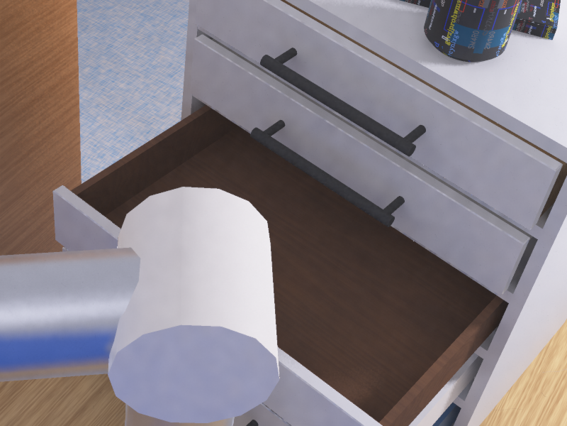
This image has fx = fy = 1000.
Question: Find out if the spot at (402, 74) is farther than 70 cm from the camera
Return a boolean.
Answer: True

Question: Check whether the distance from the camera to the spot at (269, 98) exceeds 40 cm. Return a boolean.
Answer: True

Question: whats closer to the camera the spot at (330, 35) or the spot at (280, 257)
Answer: The spot at (330, 35).

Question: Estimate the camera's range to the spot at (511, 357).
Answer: 101.6 cm.

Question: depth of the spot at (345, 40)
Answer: 86.4 cm.

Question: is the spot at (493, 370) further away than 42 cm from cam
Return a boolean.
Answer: True

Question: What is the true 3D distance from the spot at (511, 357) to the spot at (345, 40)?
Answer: 37.8 cm.

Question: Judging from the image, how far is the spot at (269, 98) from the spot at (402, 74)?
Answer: 16.1 cm.

